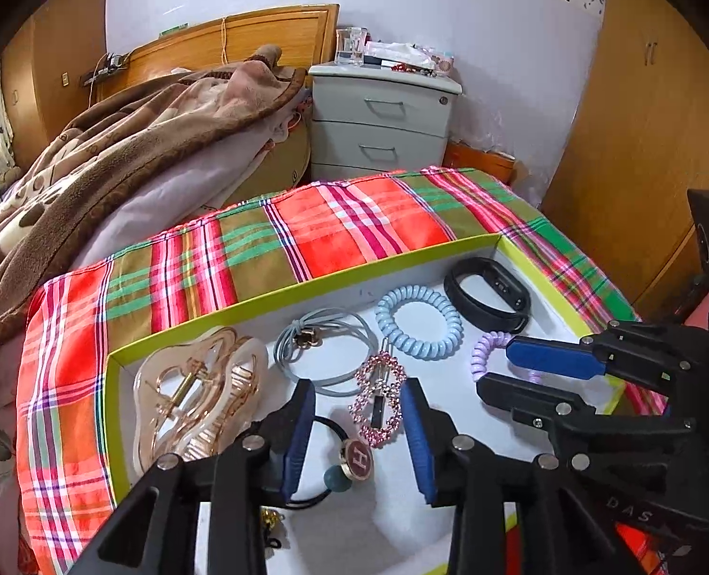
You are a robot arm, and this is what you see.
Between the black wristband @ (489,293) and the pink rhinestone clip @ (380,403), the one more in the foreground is the pink rhinestone clip.
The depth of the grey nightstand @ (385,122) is 71.0 cm.
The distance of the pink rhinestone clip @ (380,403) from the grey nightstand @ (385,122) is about 76.9 cm.
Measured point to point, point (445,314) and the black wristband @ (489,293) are 4.9 cm apart.
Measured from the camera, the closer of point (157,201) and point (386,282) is point (386,282).
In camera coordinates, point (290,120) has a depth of 70.0 cm.
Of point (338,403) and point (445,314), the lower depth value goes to point (338,403).
